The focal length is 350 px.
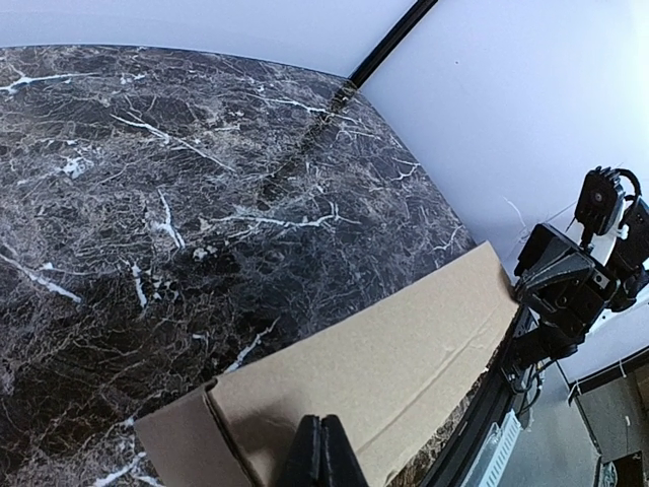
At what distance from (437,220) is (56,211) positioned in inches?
24.85

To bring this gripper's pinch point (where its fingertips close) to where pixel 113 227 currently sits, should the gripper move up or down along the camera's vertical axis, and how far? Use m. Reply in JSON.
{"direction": "up", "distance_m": 0.070}

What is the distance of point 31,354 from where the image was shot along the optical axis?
7.29 inches

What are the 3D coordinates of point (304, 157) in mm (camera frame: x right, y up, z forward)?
(-17, 131, 512)

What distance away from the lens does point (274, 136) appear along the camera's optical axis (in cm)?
49.5

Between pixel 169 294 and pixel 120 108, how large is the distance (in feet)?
0.807

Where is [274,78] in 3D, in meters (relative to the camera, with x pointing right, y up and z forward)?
(-0.078, 0.314, 0.604)

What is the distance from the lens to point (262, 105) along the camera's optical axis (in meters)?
0.527

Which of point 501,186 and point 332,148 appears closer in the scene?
point 332,148

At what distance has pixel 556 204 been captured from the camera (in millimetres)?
643

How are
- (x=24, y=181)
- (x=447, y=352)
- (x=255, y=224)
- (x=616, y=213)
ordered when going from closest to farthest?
1. (x=447, y=352)
2. (x=616, y=213)
3. (x=24, y=181)
4. (x=255, y=224)

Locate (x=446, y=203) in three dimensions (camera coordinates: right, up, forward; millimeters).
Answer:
(297, 94, 748)

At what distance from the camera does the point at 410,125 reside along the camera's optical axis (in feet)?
2.783

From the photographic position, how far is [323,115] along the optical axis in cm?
62.7

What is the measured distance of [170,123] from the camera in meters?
0.389

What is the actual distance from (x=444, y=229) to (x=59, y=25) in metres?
0.760

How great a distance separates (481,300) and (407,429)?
0.117 metres

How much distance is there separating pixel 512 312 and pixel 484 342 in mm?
65

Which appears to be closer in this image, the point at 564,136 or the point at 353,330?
the point at 353,330

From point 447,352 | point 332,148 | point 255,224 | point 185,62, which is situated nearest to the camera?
point 447,352

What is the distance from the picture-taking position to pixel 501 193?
729 millimetres

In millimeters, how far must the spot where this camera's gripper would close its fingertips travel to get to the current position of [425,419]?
56

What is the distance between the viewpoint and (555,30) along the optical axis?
0.543 metres

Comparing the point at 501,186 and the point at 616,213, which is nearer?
the point at 616,213

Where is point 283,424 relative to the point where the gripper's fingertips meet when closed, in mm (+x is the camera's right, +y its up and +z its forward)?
(-12, 1, 1)

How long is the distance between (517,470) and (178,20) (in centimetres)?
90.9

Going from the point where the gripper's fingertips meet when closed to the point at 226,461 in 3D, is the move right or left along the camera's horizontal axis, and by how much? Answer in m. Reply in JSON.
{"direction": "left", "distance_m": 0.028}
